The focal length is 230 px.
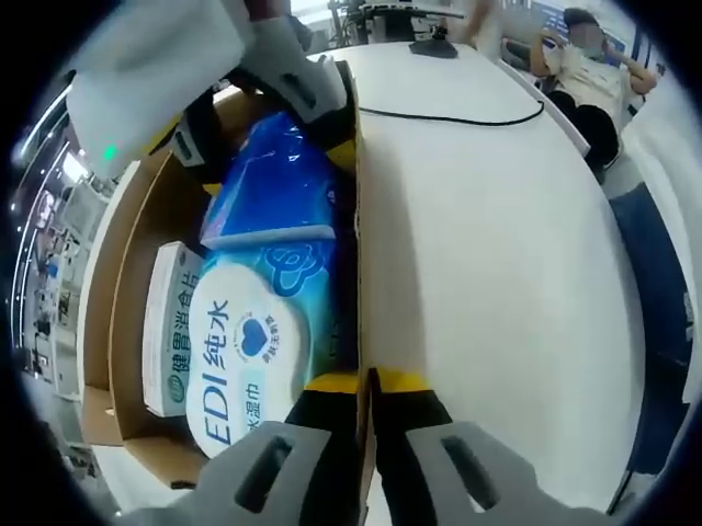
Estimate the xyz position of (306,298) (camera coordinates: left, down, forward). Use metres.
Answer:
(0.026, 0.014, 0.101)

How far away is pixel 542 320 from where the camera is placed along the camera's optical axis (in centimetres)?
12.7

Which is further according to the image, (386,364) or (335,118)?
(386,364)

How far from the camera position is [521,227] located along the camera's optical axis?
15.4cm

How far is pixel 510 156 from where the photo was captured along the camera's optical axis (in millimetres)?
182

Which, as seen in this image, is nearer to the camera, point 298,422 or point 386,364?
point 298,422

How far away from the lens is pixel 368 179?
191 mm

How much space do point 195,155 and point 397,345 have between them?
18.2 cm

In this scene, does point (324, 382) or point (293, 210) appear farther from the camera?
point (293, 210)

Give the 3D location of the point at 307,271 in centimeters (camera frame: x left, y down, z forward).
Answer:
(2.7, 0.2, 10.7)

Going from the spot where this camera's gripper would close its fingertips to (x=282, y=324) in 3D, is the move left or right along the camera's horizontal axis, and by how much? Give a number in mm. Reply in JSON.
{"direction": "left", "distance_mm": 32}

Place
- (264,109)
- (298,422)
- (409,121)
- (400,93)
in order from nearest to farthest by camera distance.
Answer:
(298,422)
(264,109)
(409,121)
(400,93)

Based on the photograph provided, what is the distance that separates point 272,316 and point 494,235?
158 millimetres

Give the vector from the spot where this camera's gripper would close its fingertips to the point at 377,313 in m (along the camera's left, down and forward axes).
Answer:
(-0.011, -0.021, 0.025)

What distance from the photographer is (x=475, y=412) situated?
0.378 ft

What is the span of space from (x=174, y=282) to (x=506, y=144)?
317 millimetres

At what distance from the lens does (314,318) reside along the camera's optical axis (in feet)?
0.322

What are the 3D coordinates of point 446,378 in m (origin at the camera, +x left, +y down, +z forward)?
(-0.052, 0.069, 0.127)

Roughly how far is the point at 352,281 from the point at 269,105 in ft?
0.576

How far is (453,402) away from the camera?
4.74 inches

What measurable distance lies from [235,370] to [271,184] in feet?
0.339

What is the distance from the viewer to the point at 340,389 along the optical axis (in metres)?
0.081

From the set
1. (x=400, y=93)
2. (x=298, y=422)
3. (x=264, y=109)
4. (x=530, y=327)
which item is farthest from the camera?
(x=400, y=93)

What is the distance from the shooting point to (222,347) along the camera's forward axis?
0.294 ft

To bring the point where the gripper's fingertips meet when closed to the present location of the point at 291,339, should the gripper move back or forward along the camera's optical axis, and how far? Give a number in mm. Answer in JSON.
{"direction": "back", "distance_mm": 36}

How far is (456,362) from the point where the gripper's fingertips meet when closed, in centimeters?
6.2

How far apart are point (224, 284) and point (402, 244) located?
0.118m
